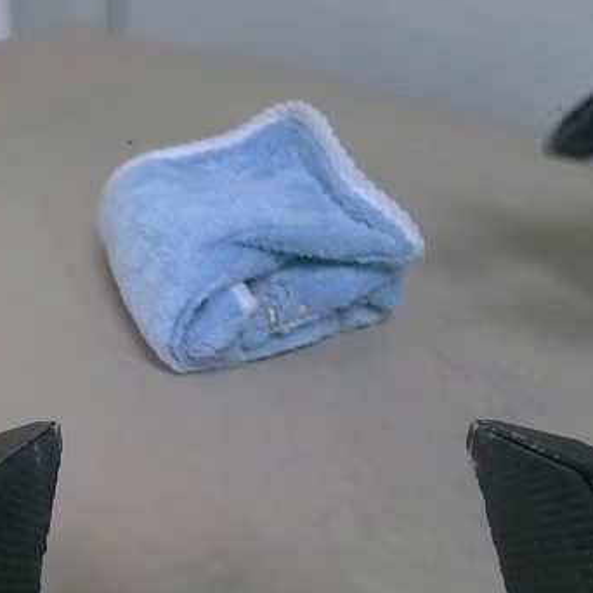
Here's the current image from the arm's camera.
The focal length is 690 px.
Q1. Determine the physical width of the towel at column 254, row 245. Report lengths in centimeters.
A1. Something like 11.8 cm.

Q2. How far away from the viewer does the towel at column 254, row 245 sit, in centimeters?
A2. I'd say 26.8 cm.

